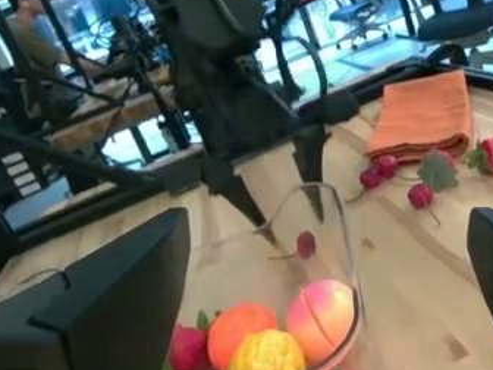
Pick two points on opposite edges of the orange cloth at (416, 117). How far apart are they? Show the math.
Real size: about 12.1 cm
Endpoints: (378, 122), (470, 112)
Size in pixels = sqrt((470 - 378)^2 + (122 - 112)^2) = 93 px
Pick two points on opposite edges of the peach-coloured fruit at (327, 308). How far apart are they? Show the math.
Real size: about 4.8 cm
Endpoints: (298, 342), (347, 286)
Size in pixels = sqrt((347 - 298)^2 + (342 - 286)^2) = 74 px
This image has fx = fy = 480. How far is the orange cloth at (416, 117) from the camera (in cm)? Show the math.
Distance from the camera = focal length * real size / size in pixels = 480 * 12.1 / 93 = 62.5 cm
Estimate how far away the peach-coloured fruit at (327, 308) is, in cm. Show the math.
Distance from the camera = focal length * real size / size in pixels = 480 * 4.8 / 74 = 31.1 cm
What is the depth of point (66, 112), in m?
1.95
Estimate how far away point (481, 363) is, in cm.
27.8
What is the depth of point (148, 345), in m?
0.08
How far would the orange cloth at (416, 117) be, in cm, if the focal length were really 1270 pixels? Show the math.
Distance from the camera = focal length * real size / size in pixels = 1270 * 12.1 / 93 = 165.2 cm
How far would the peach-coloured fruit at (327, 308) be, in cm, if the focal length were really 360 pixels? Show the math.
Distance from the camera = focal length * real size / size in pixels = 360 * 4.8 / 74 = 23.4 cm
